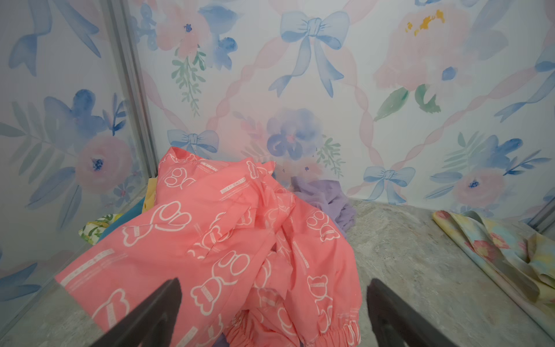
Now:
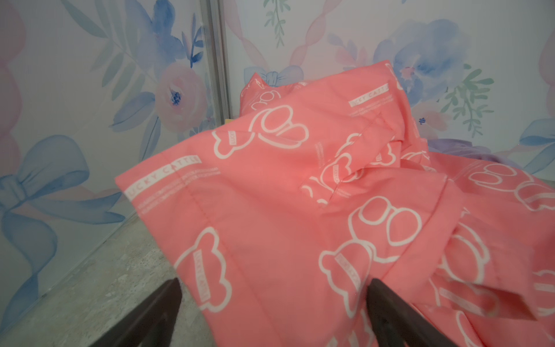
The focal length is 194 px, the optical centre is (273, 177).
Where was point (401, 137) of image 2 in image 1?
[255, 206]
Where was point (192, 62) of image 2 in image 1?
[115, 130]
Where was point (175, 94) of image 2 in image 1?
[97, 162]
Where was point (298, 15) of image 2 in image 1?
[208, 96]
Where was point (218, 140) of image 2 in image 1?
[126, 235]
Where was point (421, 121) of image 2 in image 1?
[306, 168]
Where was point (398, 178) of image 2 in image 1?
[242, 239]
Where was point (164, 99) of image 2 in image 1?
[85, 169]
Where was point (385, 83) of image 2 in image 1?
[243, 177]
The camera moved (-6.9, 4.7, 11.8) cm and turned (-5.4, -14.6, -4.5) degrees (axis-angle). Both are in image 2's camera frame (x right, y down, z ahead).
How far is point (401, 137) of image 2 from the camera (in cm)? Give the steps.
Match in image 1: (255, 206)
Lens distortion: small
Corrected for the turn = (255, 206) rotated by (5.4, 14.6, 4.5) degrees = (303, 188)
Parallax in x = 303 - 401 = -98 px
Pixels from centre = 303 - 273 = 30 px
Depth = (focal length * move right - pixels from centre * move ahead) / parallax = (194 * (-6.9) - 30 * 11.8) / (-98) = (-1338.6 - 354) / (-98) = -1692.6 / (-98) = 17.3 cm
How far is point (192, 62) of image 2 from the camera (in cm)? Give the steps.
Match in image 1: (115, 130)
Lens distortion: small, but non-square pixels can throw off triangulation
Depth ~ 39.3 cm
